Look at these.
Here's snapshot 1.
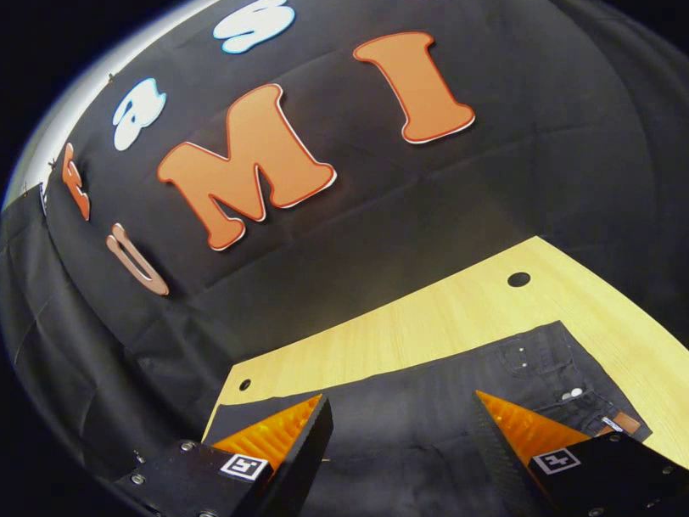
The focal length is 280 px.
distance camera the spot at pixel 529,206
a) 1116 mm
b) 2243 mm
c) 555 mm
c

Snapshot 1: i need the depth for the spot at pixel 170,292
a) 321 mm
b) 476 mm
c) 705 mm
c

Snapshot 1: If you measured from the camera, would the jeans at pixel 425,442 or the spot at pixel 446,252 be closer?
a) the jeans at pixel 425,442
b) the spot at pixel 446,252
a

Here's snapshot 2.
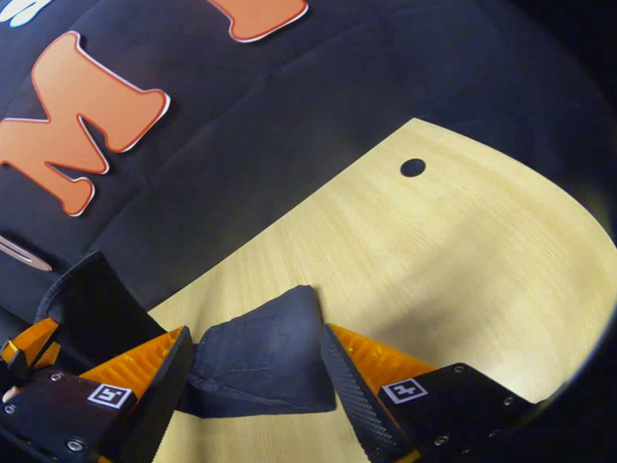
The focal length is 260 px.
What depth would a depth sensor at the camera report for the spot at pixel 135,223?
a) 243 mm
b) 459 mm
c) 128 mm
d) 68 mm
b

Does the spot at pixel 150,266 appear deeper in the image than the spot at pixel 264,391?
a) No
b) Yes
b

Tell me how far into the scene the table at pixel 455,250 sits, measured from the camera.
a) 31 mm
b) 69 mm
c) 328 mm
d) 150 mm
c

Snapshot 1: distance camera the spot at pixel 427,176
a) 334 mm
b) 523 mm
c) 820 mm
b

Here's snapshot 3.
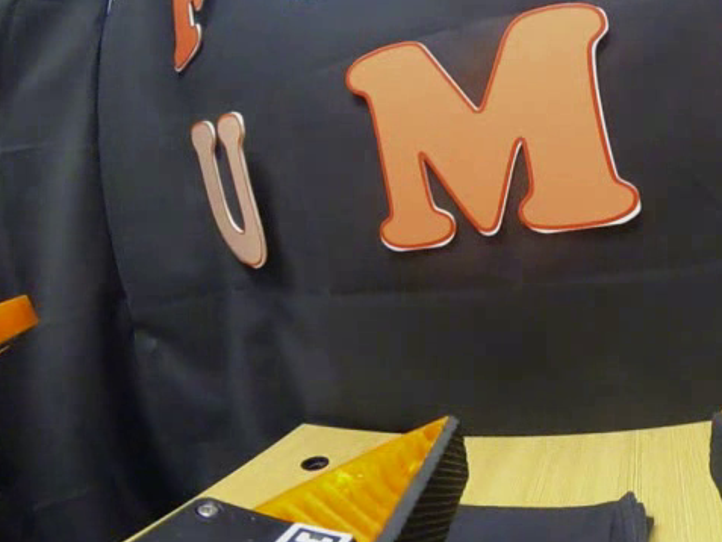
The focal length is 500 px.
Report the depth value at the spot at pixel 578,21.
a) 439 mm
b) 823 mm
a

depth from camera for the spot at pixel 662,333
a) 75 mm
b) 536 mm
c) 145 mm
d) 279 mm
b

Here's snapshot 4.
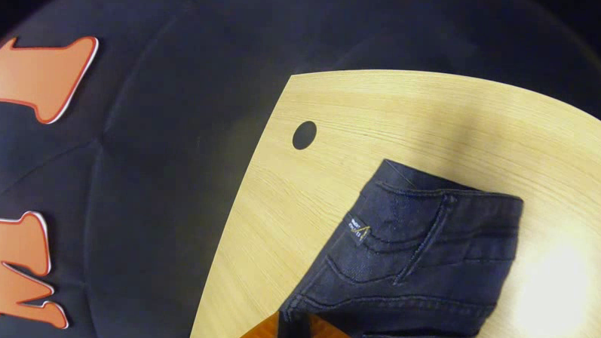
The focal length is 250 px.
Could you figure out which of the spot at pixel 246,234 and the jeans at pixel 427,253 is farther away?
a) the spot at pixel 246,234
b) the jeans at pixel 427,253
a

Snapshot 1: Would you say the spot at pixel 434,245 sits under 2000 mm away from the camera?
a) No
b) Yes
b

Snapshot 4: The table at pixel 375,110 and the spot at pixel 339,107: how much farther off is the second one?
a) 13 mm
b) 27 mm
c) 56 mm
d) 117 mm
c

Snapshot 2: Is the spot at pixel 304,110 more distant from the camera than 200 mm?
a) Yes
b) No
a

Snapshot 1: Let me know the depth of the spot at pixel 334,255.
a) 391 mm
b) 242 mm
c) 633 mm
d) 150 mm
c

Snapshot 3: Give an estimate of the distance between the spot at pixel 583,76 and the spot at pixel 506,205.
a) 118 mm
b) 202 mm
b

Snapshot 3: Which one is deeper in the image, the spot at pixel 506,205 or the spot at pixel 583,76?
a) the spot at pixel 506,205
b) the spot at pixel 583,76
a

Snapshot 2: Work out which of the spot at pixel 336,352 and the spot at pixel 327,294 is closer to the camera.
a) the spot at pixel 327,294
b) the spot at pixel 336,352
b

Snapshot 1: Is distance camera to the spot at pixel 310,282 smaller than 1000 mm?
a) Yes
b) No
a

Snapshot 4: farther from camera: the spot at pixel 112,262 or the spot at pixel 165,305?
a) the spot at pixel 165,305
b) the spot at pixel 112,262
a

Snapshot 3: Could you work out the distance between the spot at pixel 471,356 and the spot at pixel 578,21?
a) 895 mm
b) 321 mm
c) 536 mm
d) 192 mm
c

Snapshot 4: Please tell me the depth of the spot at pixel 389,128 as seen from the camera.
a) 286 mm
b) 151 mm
a

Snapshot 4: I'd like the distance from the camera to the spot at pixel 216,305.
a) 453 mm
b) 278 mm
a

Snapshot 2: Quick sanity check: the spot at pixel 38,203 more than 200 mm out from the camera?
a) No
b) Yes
b

